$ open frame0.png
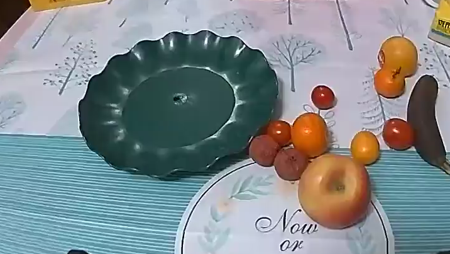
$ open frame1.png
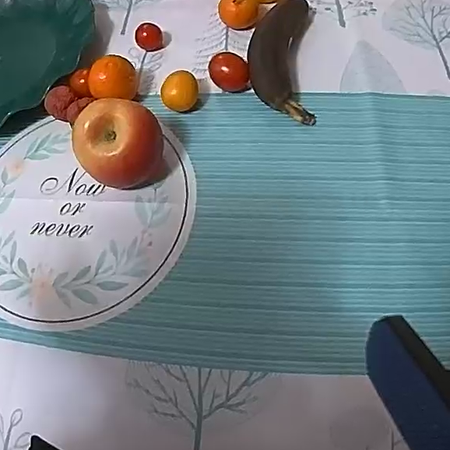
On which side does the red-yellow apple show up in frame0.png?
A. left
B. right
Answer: B. right
